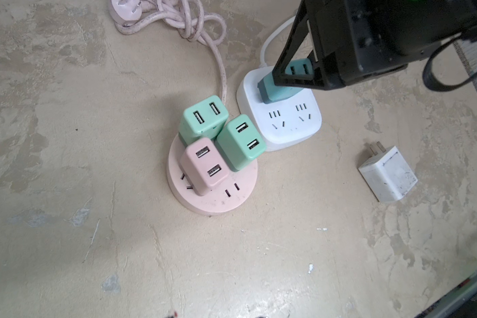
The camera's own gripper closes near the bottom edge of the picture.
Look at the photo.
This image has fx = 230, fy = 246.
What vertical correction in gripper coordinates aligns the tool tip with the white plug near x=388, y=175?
down by 1.9 in

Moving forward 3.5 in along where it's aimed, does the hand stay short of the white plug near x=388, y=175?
yep

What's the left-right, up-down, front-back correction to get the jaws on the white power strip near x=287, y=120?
right by 3.7 in, up by 0.8 in and forward by 8.6 in

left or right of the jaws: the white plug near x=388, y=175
right

